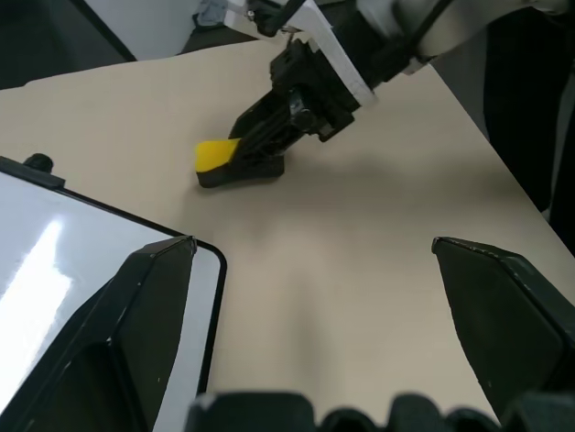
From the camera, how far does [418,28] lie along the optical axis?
202mm

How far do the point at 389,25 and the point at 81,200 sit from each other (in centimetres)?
19.6

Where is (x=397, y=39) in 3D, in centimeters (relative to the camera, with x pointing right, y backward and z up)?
(6.3, -20.5, 10.1)

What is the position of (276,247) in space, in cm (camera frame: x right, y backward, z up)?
(-0.8, -25.8, -2.2)

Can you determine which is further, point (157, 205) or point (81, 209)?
point (157, 205)

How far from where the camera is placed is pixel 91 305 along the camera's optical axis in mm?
66

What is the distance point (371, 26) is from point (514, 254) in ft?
0.559

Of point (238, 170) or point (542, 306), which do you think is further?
point (238, 170)

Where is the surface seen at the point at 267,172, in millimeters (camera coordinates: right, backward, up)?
(-15, -278, 33)

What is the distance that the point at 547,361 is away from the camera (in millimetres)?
63

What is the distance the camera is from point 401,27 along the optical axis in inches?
8.01

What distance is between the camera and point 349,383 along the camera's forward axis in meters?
0.193

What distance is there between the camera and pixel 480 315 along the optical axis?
80 mm

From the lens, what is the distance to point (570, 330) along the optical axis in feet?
0.198

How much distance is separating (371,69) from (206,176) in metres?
0.139

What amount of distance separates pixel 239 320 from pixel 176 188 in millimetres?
136

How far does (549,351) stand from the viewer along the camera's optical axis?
62mm

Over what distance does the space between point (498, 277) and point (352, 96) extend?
173mm

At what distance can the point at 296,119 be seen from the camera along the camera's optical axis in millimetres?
218

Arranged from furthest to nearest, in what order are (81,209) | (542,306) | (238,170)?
(238,170) → (81,209) → (542,306)

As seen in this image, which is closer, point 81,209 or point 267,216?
point 81,209

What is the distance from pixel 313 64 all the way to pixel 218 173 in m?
0.106

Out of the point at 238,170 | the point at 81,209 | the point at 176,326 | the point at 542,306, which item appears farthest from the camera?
the point at 238,170
